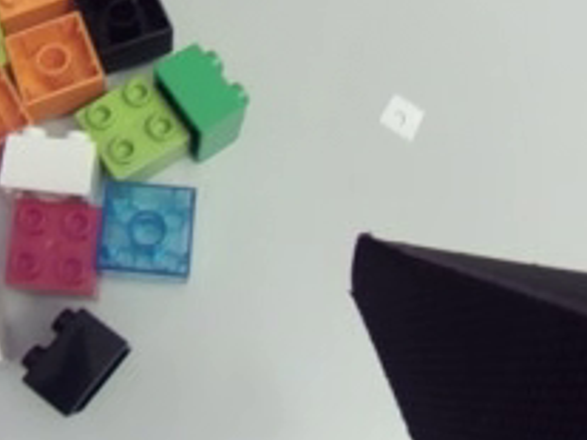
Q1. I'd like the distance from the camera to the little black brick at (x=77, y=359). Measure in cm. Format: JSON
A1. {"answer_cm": 19.2}

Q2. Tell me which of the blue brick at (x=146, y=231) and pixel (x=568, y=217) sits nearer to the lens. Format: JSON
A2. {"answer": "blue brick at (x=146, y=231)"}

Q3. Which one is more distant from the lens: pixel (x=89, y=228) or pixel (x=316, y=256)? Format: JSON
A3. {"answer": "pixel (x=316, y=256)"}

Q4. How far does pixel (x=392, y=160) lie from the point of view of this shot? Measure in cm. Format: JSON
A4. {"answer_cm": 26.3}

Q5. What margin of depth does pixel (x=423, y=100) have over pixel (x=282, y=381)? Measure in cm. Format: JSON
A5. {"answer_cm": 3.9}

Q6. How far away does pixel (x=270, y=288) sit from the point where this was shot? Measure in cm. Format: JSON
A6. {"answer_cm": 24.1}

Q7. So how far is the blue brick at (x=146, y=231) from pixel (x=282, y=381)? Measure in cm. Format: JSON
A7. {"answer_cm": 7.5}

